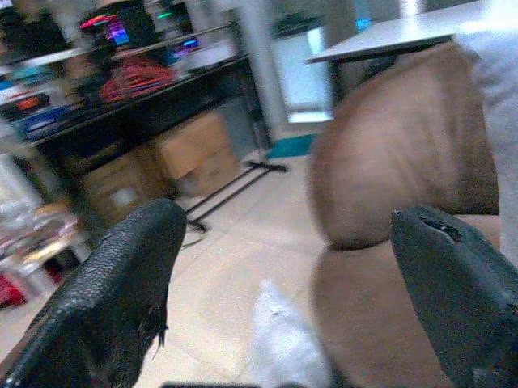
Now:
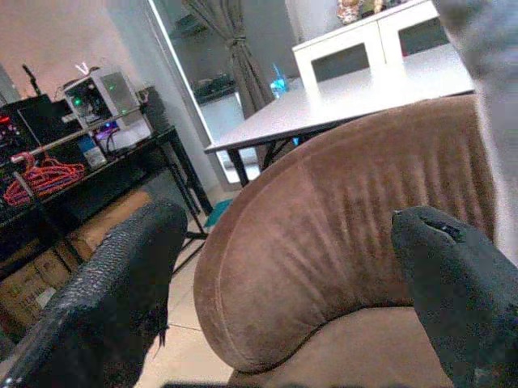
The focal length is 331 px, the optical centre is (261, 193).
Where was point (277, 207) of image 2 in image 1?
[396, 102]
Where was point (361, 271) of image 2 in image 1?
[466, 174]
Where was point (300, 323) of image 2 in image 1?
hidden
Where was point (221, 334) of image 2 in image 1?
[331, 205]
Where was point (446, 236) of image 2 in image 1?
on the gripper
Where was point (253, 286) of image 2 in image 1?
[366, 168]
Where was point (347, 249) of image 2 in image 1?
[457, 151]
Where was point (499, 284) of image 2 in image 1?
on the gripper
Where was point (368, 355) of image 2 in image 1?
hidden
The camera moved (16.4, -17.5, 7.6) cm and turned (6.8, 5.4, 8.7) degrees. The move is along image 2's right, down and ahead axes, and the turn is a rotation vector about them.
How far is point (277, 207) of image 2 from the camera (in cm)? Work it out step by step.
Match in image 1: (396, 102)
Lens distortion: small
Corrected for the turn = (396, 102) rotated by (-6.8, -5.4, -8.7) degrees = (346, 129)
Shift in y = 129 - 207 = -78 px
Pixels from centre = 129 - 193 = -64 px
Depth = (focal length × move down - pixels from centre × move ahead) / shift = (331 × (-17.5) - (-64) × 7.6) / (-78) = (-5792.5 - (-486.4)) / (-78) = -5306.1 / (-78) = 68.0 cm
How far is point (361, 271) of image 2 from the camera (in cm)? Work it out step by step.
Match in image 1: (466, 174)
Lens distortion: small
Corrected for the turn = (466, 174) rotated by (-6.8, -5.4, -8.7) degrees = (422, 186)
Shift in y = 186 - 271 = -85 px
Pixels from centre = 186 - 193 = -7 px
Depth = (focal length × move down - pixels from centre × move ahead) / shift = (331 × (-17.5) - (-7) × 7.6) / (-85) = (-5792.5 - (-53.2)) / (-85) = -5739.3 / (-85) = 67.5 cm
